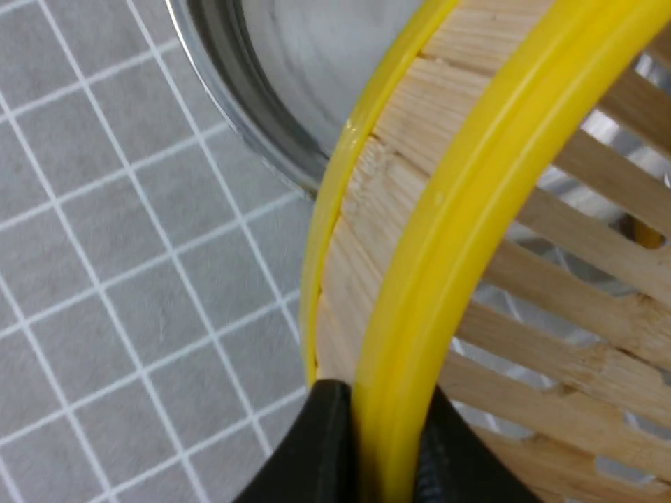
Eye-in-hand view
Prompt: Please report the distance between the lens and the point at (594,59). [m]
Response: approx. 0.072 m

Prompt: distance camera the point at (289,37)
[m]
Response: approx. 0.331 m

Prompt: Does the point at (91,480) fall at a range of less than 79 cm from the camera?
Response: yes

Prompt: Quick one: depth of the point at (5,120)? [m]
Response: approx. 0.338 m

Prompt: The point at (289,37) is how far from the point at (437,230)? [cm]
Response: approx. 27.6 cm

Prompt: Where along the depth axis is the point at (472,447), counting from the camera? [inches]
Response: approx. 3.5 in

